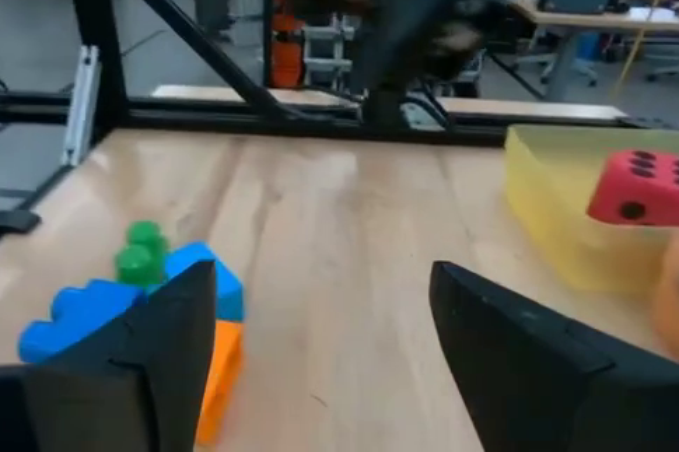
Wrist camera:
### If the camera pans left, will the yellow tray at (605, 256) drift toward the middle of the frame?
no

### Does nudging the blue brick at (84, 307) on its right side, as the camera sees it, move it closer or farther, relative to the red die at (661, 191)?
farther

### To look directly at the red die at (661, 191), should a person sharing the camera's viewpoint turn right or left?
right

### Would the centre of the photo get closer to the yellow tray at (605, 256) if the yellow tray at (605, 256) were nudged slightly leftward?
yes

